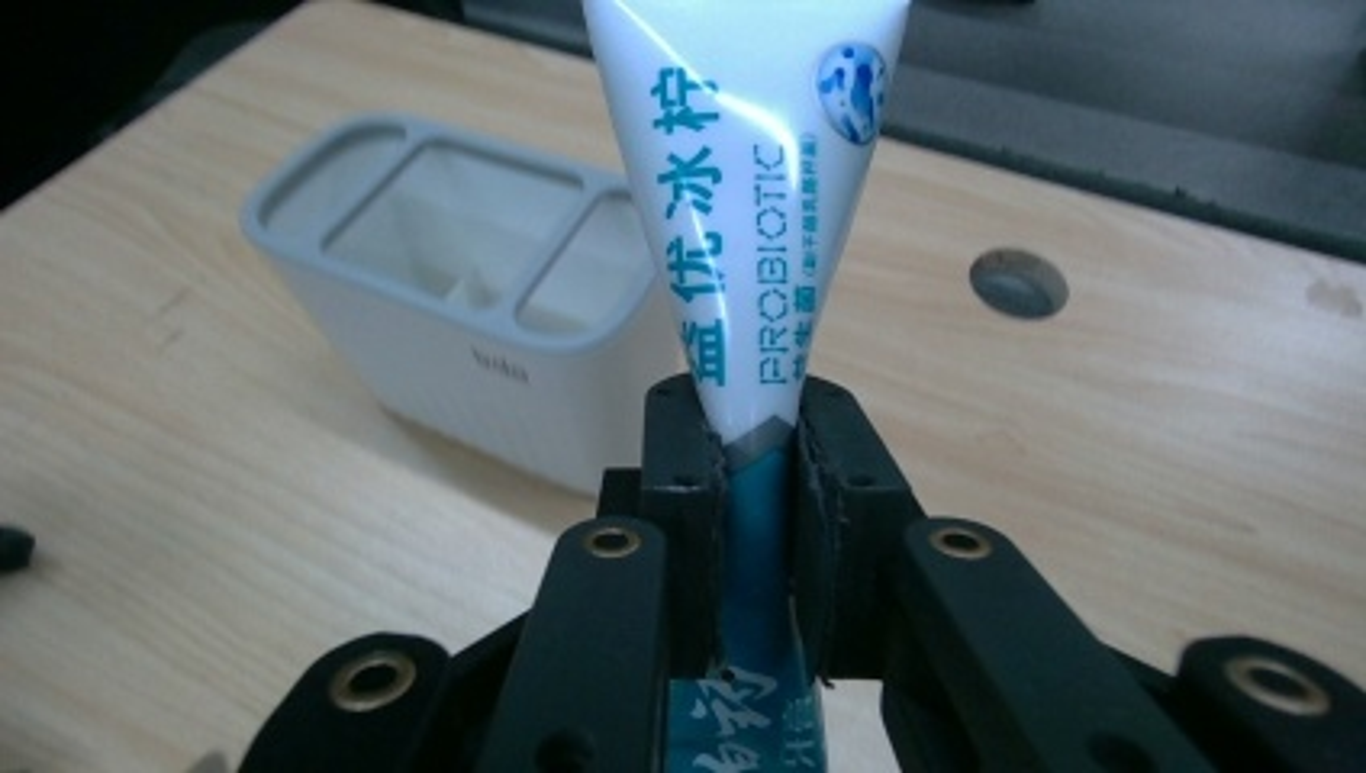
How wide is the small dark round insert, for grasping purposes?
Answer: Approximately 48 millimetres
